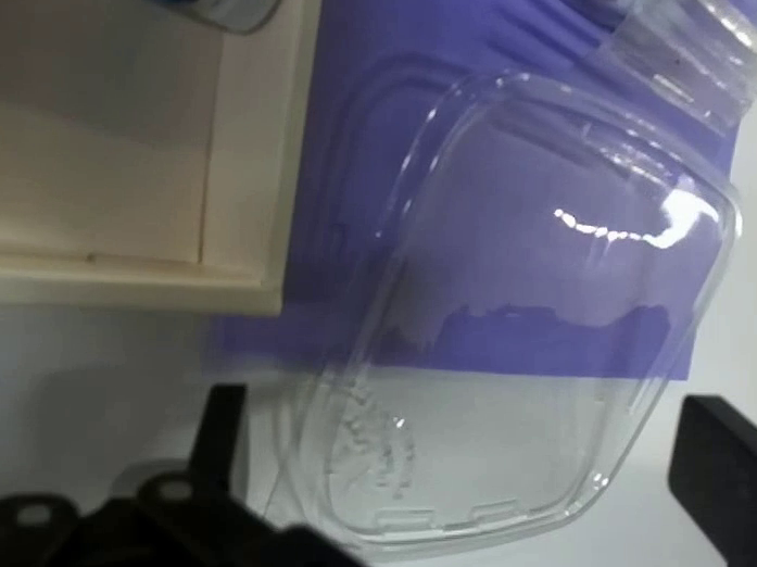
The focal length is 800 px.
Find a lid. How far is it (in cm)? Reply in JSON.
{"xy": [527, 294], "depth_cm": 27.0}
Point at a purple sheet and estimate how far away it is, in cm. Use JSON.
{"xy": [436, 12], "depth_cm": 21.8}
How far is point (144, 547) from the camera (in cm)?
11.1
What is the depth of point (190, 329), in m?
0.185
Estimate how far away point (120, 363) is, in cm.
17.5
